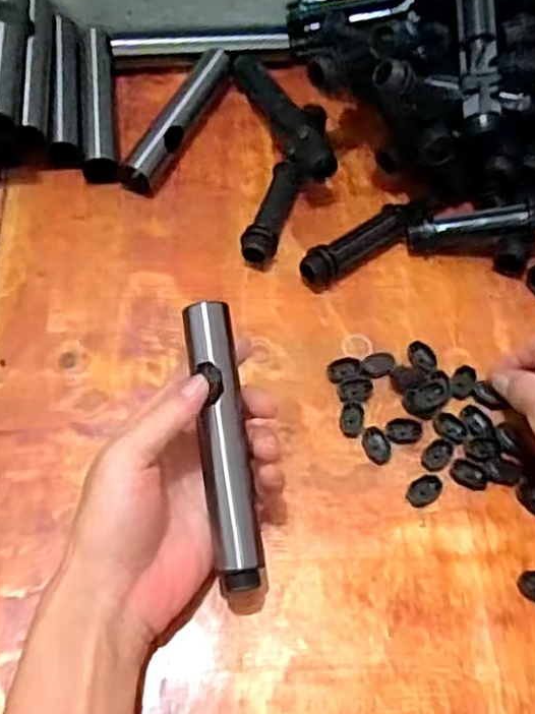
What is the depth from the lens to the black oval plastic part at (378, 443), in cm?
44.1
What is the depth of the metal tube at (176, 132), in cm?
54.5
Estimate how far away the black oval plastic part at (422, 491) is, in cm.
43.0
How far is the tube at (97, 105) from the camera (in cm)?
55.2
